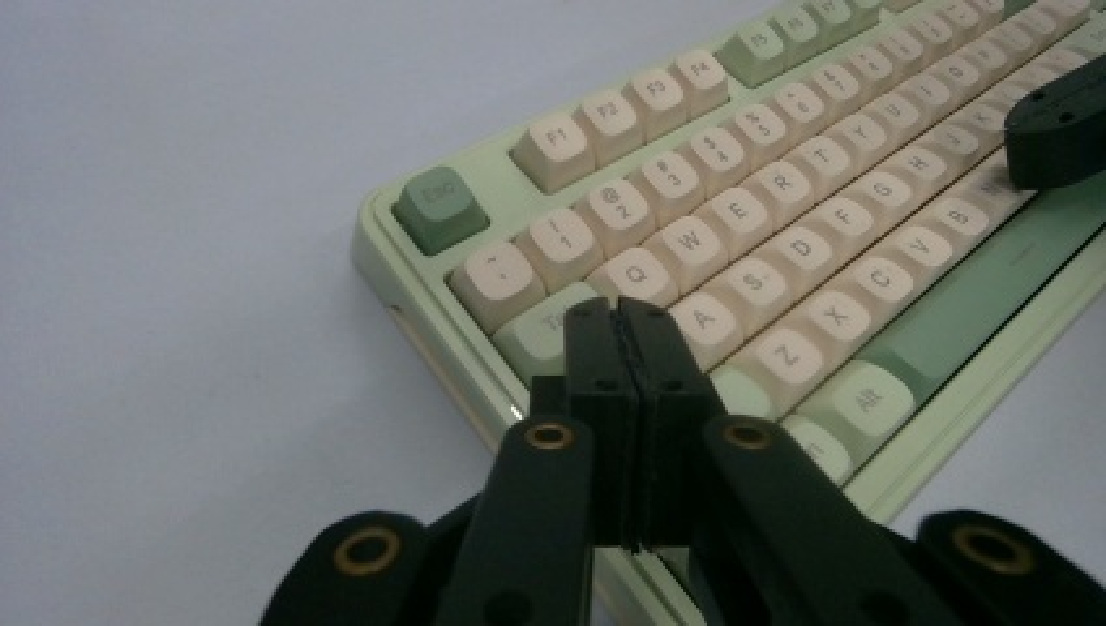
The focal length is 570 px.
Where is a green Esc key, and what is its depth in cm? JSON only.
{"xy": [439, 215], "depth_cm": 14.0}
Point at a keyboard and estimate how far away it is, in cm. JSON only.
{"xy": [765, 189], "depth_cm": 15.9}
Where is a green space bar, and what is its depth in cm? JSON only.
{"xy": [942, 329], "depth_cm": 13.9}
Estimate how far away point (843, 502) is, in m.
0.058
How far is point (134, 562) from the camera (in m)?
0.129
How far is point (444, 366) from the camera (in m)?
0.145
